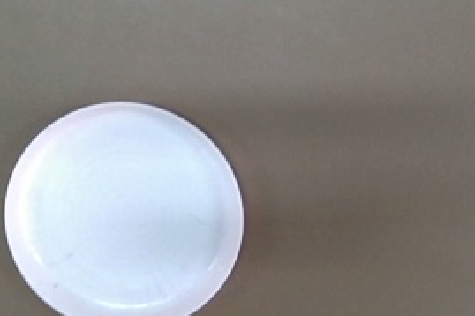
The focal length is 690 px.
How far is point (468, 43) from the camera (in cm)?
52.2
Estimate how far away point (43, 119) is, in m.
0.534
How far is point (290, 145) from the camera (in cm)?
53.7
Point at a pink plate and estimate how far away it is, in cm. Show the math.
Location: (124, 218)
Edges: (4, 218), (244, 218)
Apparent size = 244 - 4 = 240 px
True size ≈ 18.7 cm
Depth = focal length · true size / apparent size = 690 · 18.7 / 240 = 53.8 cm
